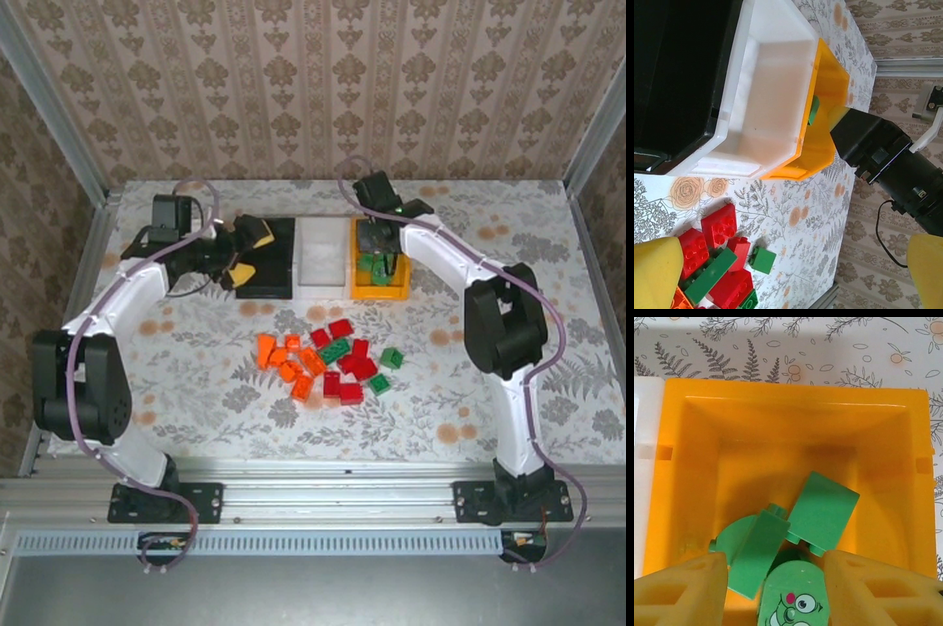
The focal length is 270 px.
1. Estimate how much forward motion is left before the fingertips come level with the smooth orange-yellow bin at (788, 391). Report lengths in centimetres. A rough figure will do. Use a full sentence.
Projected onto the approach axis, the distance from the fingertips to the smooth orange-yellow bin at (788, 391) comes to 5 cm.
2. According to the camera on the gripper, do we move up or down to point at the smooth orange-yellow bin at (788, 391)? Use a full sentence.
From the wrist cam's viewpoint, getting the tool on the smooth orange-yellow bin at (788, 391) means going up.
